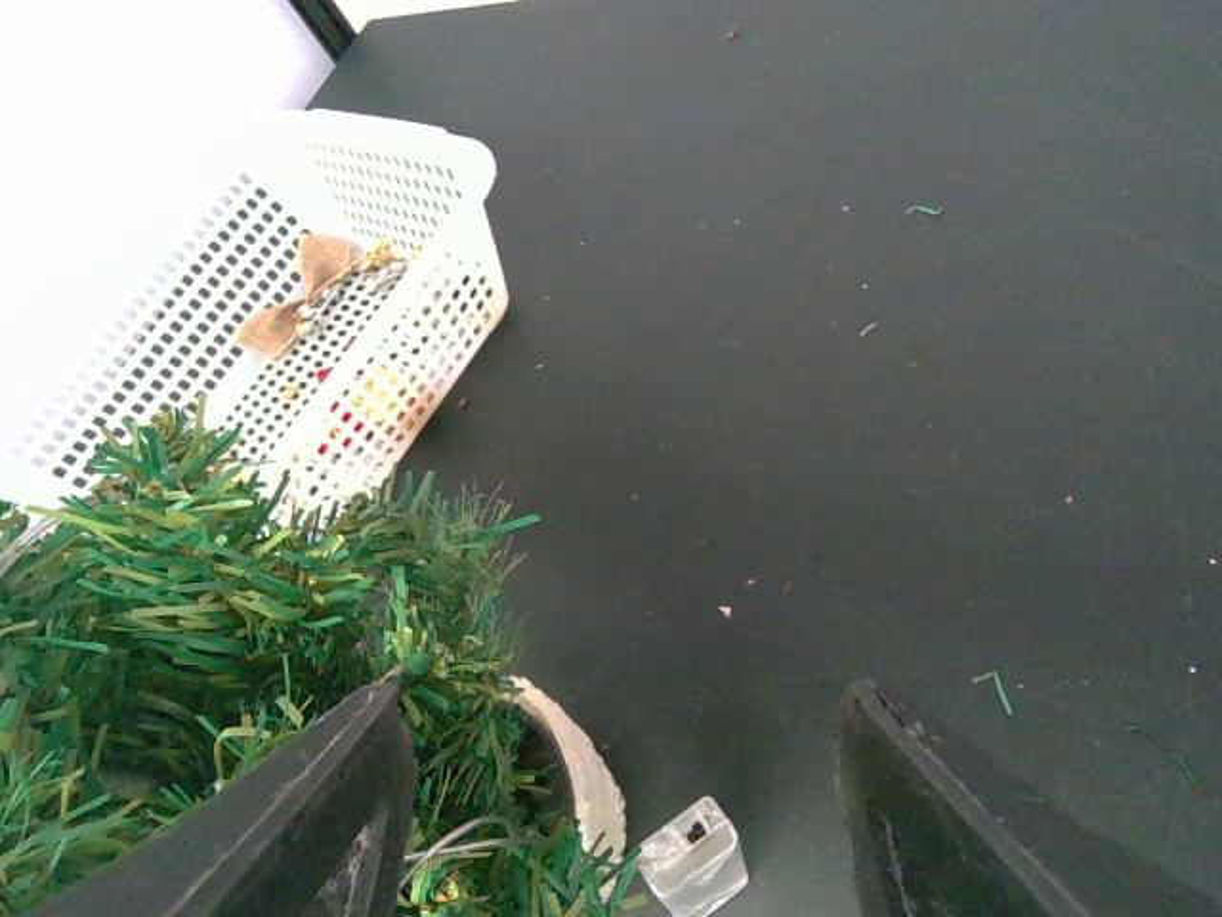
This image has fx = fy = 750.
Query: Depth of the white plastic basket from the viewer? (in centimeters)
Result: 38.4 centimetres
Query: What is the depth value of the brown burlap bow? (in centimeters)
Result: 57.2 centimetres
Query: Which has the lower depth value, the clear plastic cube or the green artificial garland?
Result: the green artificial garland
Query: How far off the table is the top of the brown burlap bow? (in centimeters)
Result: 3.0 centimetres
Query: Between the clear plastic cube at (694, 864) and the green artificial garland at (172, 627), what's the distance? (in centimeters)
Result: 17.9 centimetres
